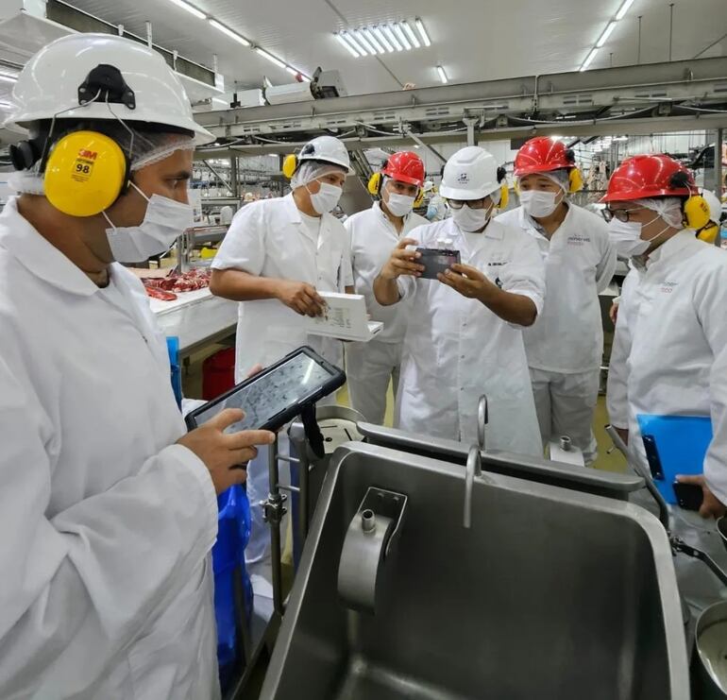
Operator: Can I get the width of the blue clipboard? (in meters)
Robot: 0.21 metres
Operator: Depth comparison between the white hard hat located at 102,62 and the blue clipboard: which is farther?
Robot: the blue clipboard
